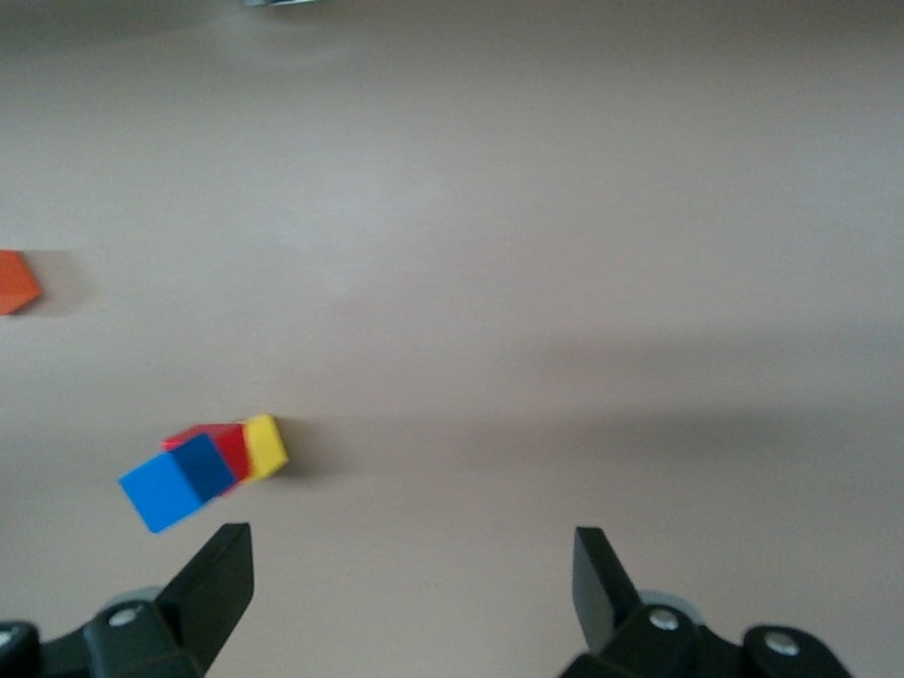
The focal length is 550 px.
1. Lateral shift needed to align the end effector with the yellow cube at (269,458)?
A) left 16.0 cm
B) right 16.0 cm
A)
2. Lateral shift needed to align the end effector with the red block at (228,437)?
A) left 17.8 cm
B) right 17.8 cm
A)
3. Quick check: fingertips to the yellow cube at (269,458), along the approach axis, how far?
A) 33.9 cm
B) 57.4 cm
A)
4. How much reach is still needed along the approach axis to get level with the red block at (228,437)?
A) 29.2 cm
B) 85.7 cm
C) 50.0 cm
A)
